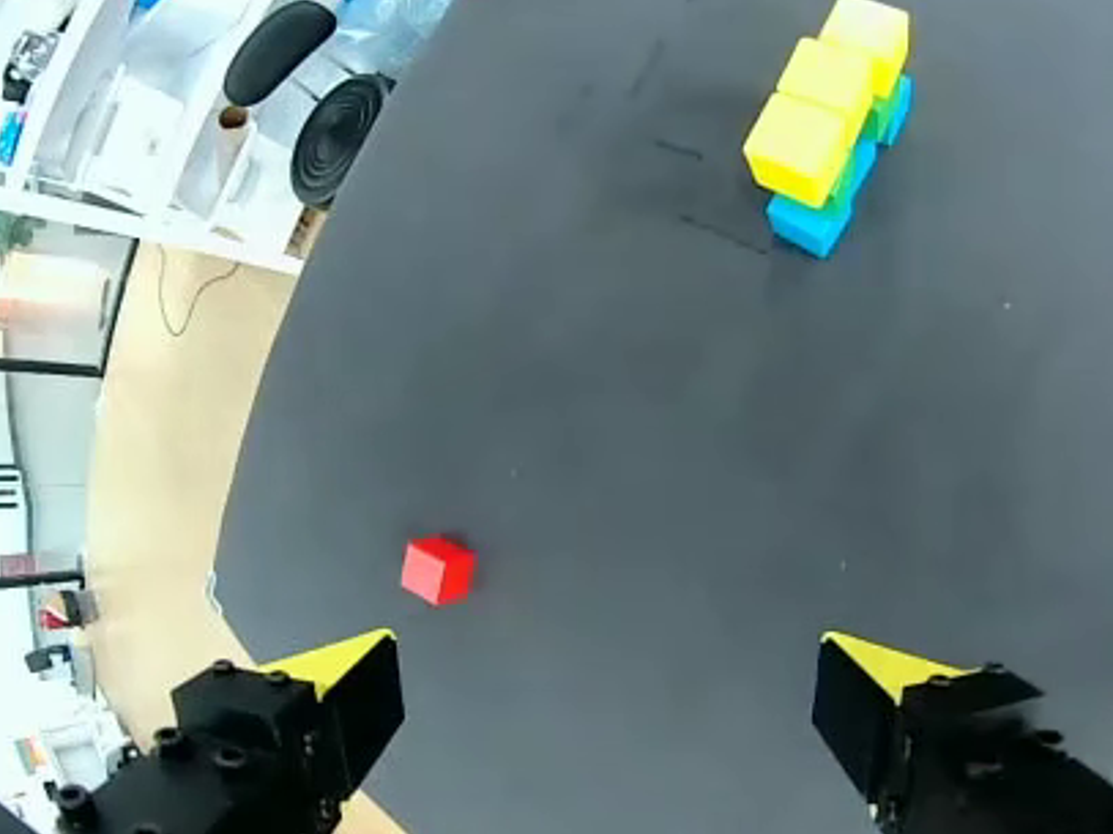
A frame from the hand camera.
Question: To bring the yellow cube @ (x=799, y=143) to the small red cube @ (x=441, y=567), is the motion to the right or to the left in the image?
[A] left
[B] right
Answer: A

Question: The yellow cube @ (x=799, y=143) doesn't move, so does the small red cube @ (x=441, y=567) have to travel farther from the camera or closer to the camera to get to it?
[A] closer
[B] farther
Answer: A

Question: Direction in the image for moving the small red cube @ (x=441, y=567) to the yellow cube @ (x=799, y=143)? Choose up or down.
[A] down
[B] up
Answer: B

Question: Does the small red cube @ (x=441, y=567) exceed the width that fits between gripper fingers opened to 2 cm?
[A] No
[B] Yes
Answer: B

